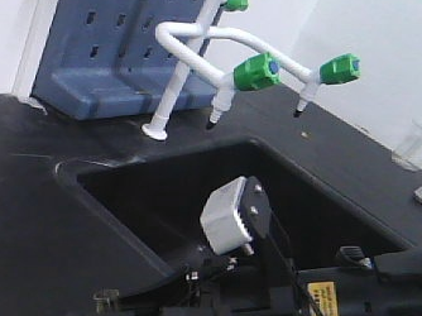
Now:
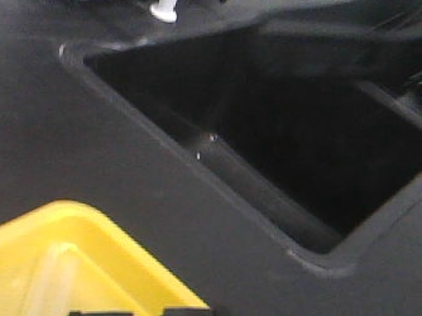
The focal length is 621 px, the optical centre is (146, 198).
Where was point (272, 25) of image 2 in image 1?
moved
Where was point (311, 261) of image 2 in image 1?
out of view
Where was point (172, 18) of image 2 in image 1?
[163, 136]
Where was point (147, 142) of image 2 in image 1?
[134, 260]
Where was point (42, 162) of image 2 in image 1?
[31, 280]
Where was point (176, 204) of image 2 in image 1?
out of view
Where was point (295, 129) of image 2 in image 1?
hidden
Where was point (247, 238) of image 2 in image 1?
out of view
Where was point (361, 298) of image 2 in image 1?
out of view
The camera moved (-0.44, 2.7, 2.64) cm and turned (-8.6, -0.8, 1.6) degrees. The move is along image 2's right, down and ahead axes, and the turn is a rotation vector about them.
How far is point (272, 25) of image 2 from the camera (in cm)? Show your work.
In image 1: it moved, so can't triangulate
Depth by eye ≈ 27.5 cm
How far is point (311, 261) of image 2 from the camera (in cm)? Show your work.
In image 1: out of view, so can't triangulate
Depth by eye ≈ 64.6 cm
